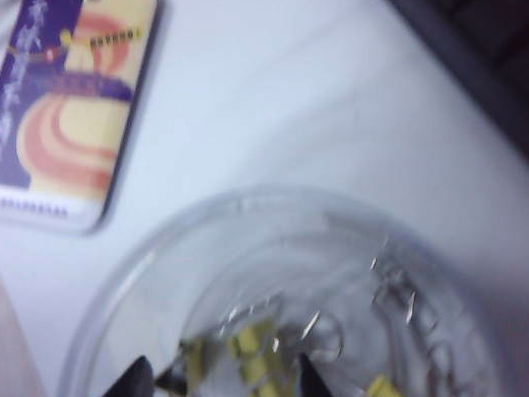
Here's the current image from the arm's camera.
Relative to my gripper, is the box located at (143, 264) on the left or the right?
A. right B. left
B. left
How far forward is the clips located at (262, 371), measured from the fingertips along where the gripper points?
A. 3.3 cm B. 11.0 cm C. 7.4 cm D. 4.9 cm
A. 3.3 cm
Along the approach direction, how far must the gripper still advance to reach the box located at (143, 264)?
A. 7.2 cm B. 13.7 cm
A. 7.2 cm
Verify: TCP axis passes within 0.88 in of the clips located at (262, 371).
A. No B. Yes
A. No
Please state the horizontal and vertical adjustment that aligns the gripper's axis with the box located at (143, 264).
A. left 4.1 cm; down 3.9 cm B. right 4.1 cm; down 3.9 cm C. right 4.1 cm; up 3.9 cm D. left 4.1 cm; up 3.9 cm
A. left 4.1 cm; down 3.9 cm
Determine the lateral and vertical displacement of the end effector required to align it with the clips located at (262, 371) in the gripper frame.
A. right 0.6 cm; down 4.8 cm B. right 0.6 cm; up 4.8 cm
A. right 0.6 cm; down 4.8 cm
